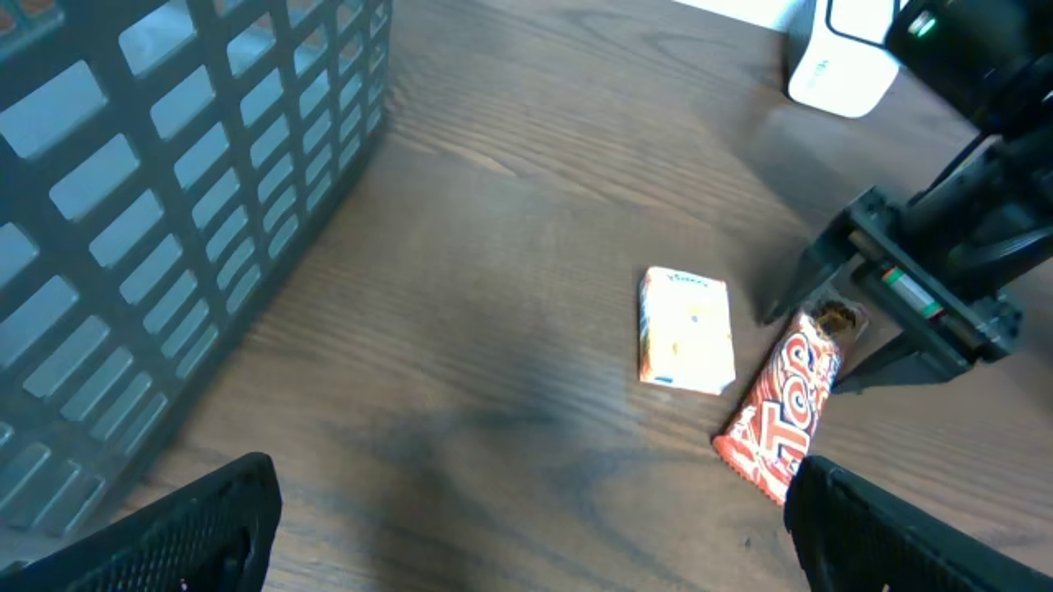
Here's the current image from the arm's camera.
Input: Would you be wrong to say the orange snack wrapper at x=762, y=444 is in neither the centre nor the right of the picture?
Output: yes
Input: Tapping the orange snack wrapper on its right edge sends it which way, away from the centre or toward the centre of the image?
Output: toward the centre
